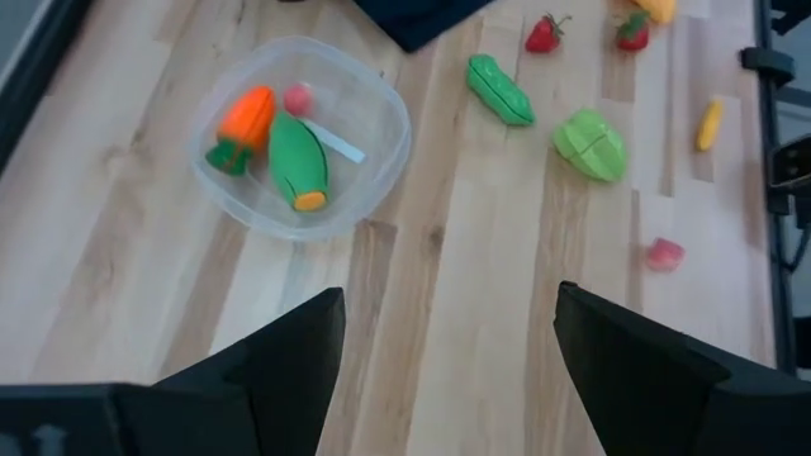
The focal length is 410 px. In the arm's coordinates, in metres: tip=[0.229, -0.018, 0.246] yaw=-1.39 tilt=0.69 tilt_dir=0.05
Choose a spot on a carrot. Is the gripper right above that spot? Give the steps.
Carrot: at (243, 123)
Going straight down, the gripper lands at: (390, 354)
Offset right in the image ≈ -0.133 m
Offset up in the image ≈ 0.189 m
Image right, in the arm's axes = (cos(yaw), sin(yaw)) = (cos(-1.39), sin(-1.39)) = (0.180, -0.984)
Image up, in the arm's axes = (-sin(yaw), cos(yaw)) = (0.984, 0.180)
Move = offset right × image right + offset up × image up = -0.133 × (0.180, -0.984) + 0.189 × (0.984, 0.180) = (0.162, 0.165) m
New position = tip + move = (0.229, -0.018) + (0.162, 0.165) = (0.391, 0.147) m
Length of the move = √(0.162² + 0.165²) = 0.231 m
Lined up (within 0.02 m)? 0.231 ≥ 0.02, so no
